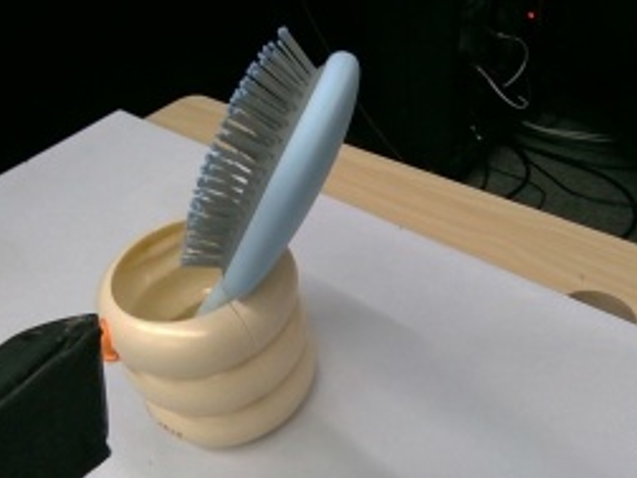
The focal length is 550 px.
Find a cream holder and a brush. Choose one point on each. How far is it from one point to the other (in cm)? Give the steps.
Cream holder: pixel (218, 365), depth ≈ 25.5 cm
Brush: pixel (279, 137), depth ≈ 18.2 cm
Gap across the image ≈ 9.1 cm
Depth gap = 25.5 - 18.2 = 7.3 cm
Total distance = sqrt(gap across the image^2 + depth gap^2) = sqrt(9.1^2 + 7.3^2) = 11.7 cm
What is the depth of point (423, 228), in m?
0.448
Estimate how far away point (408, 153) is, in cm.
152.2
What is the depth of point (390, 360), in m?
0.335
